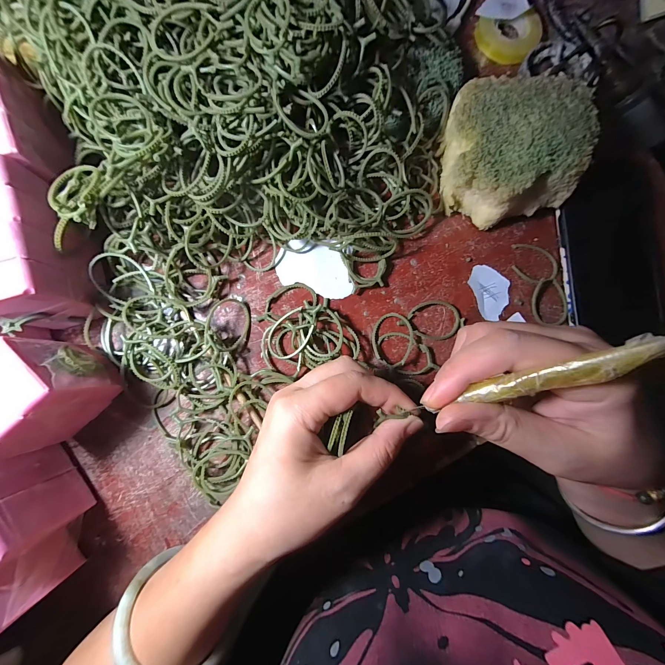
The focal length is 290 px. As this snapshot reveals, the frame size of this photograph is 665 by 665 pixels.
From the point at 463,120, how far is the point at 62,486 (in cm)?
38.8

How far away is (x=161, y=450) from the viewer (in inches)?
8.74

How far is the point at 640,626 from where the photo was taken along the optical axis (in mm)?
148

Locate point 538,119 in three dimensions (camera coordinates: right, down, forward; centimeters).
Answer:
(15.2, -15.7, 21.3)

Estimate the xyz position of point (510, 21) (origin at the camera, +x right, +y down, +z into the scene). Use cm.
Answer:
(16.6, -29.0, 26.9)

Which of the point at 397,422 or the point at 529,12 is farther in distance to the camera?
the point at 529,12

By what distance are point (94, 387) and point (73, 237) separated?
10.4 centimetres

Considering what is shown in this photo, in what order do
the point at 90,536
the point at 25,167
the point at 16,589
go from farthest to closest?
the point at 90,536, the point at 25,167, the point at 16,589

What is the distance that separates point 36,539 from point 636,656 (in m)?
0.319

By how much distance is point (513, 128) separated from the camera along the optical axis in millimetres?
214

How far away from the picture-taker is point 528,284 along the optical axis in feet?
0.818

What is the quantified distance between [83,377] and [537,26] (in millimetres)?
472

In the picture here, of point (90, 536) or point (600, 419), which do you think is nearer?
point (600, 419)

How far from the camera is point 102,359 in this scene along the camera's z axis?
21.2 centimetres

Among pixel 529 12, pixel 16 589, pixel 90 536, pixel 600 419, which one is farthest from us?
pixel 529 12

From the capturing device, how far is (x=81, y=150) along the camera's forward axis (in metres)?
0.210

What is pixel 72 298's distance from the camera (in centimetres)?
18.9

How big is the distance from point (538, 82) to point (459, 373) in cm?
24.1

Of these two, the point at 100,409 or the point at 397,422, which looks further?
the point at 100,409

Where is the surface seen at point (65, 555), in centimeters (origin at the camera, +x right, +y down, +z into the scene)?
(-17.2, 14.4, 18.6)

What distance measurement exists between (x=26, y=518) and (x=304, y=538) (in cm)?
16.3

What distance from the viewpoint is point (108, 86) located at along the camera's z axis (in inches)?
7.40

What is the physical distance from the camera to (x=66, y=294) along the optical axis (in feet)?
0.607
